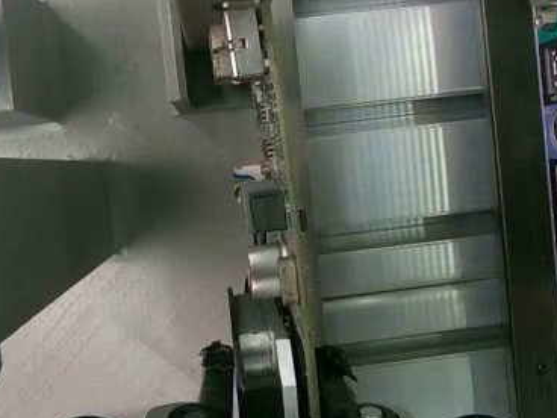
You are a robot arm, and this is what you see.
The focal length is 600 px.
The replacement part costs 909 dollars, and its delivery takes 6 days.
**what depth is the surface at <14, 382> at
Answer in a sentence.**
Looking through the camera, the surface at <14, 382> is about 19.3 centimeters away.

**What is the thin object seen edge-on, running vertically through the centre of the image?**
A circuit board

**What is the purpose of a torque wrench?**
A torque wrench is used to tighten a fastener to a specified torque.

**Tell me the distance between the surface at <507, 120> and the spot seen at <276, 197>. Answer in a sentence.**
From the surface at <507, 120> to the spot seen at <276, 197> it is 9.4 centimeters.

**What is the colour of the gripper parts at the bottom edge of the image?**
Mostly black

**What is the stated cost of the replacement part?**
909 dollars

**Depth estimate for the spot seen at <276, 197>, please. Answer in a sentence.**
Seen from the camera, the spot seen at <276, 197> lies at a depth of 13.0 centimeters.

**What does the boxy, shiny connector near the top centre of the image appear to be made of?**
It appears to be made of metal.

